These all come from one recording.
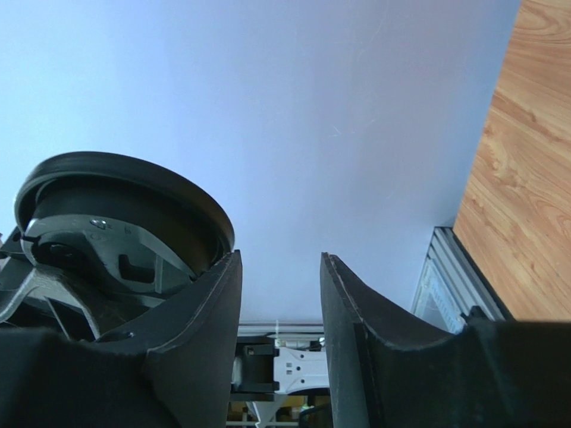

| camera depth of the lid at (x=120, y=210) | 5.8 inches. |
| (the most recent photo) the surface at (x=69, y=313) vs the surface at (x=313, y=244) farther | The surface at (x=313, y=244). |
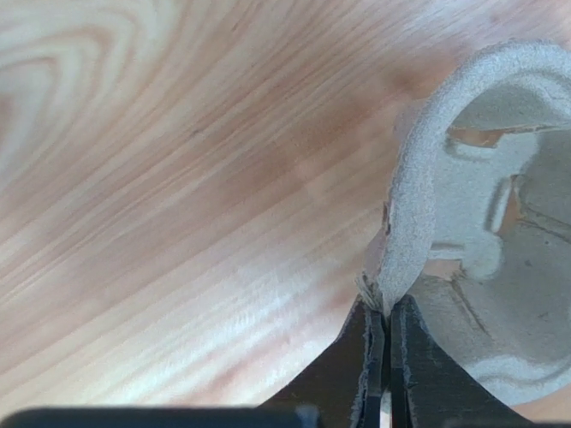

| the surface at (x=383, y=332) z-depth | 4.4 inches. |
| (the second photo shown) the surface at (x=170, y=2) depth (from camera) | 7.3 inches. |
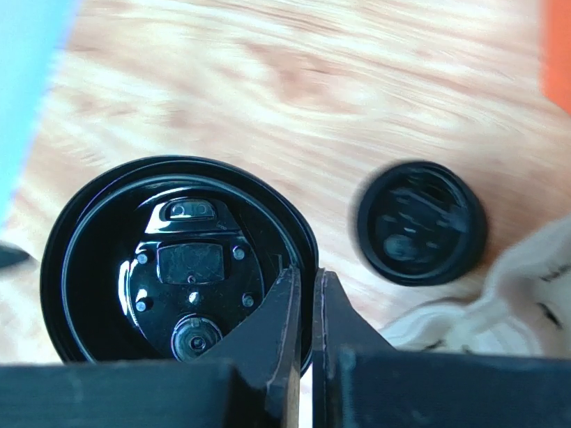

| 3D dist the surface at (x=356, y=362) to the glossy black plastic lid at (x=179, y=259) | 5.1 inches. |
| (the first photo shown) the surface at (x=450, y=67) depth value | 25.0 inches. |
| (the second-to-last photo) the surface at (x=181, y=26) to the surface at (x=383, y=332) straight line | 4.9 inches. |
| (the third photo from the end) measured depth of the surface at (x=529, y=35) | 20.7 inches. |
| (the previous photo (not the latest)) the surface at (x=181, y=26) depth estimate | 7.4 inches. |
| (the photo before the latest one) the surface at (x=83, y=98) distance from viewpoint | 7.6 inches. |
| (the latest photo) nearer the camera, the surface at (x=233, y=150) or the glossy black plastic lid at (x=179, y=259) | The glossy black plastic lid at (x=179, y=259). |
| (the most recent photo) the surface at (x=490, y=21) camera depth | 15.2 inches. |
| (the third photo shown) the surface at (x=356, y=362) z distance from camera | 1.4 inches. |
